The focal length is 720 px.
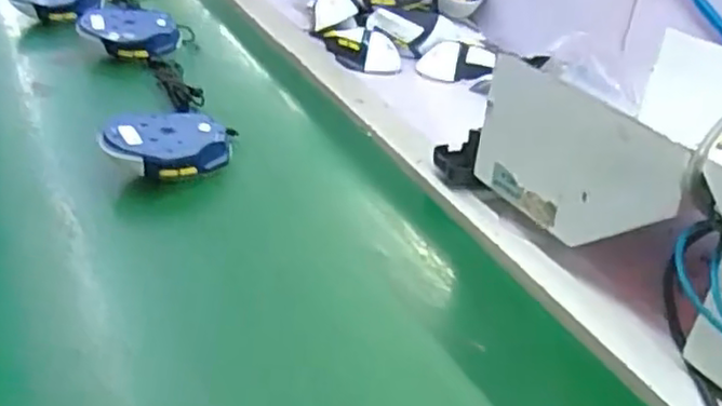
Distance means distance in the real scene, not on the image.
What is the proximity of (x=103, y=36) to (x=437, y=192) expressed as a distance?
1.590 feet

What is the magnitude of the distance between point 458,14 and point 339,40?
0.179m

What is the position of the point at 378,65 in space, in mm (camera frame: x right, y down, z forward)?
(24, -183, 951)

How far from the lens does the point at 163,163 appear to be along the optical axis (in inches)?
25.74

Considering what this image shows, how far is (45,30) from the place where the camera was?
3.229ft

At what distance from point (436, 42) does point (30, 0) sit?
54.7 cm

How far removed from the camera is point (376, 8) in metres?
0.978

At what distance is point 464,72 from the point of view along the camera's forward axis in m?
0.928

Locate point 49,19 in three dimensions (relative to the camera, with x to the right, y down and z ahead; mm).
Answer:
(-436, -256, 1003)

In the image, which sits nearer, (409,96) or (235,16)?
(409,96)

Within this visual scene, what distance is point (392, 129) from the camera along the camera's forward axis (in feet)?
2.780

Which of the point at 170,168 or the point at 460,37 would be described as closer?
the point at 170,168

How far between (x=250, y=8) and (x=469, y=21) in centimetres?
38.6

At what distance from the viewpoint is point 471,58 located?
0.929 meters

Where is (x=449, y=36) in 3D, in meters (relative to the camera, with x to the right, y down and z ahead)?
(0.118, -0.223, 0.960)

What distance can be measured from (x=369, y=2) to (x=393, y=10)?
0.215ft

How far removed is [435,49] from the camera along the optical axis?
3.095 ft

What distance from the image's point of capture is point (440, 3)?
40.25 inches

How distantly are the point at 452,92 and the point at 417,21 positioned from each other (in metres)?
0.116

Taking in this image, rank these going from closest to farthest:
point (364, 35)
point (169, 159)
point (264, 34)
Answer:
point (169, 159), point (364, 35), point (264, 34)

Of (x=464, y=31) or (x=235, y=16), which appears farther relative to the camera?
(x=235, y=16)

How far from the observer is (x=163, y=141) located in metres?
0.660

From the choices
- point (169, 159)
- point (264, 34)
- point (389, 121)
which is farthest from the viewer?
point (264, 34)
